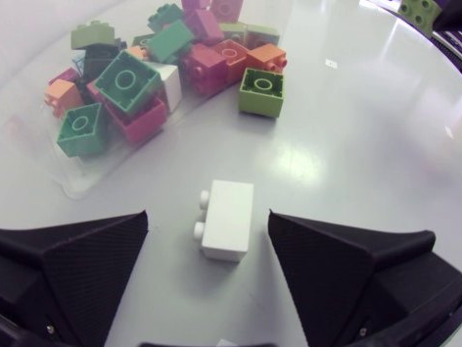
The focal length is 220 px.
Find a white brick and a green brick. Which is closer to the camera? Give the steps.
White brick: pixel (228, 220), depth ≈ 8.6 cm
Green brick: pixel (260, 90), depth ≈ 15.2 cm
Depths: 8.6 < 15.2
Closer: white brick
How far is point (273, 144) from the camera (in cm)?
15.0
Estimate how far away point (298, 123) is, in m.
0.160
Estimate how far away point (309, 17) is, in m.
0.299
